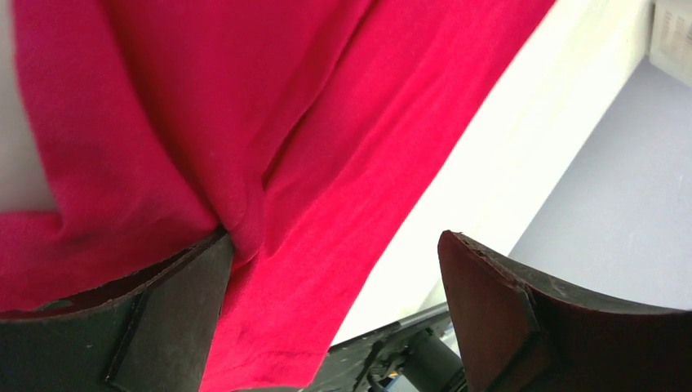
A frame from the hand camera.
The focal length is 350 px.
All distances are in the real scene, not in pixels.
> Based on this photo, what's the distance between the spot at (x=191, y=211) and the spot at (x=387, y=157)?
10.5 cm
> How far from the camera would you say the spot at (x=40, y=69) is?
8.3 cm
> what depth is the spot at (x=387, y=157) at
19.0 cm
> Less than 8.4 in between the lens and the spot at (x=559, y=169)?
nope
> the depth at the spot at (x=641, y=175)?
55.0 cm
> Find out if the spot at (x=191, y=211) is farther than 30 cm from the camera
nope
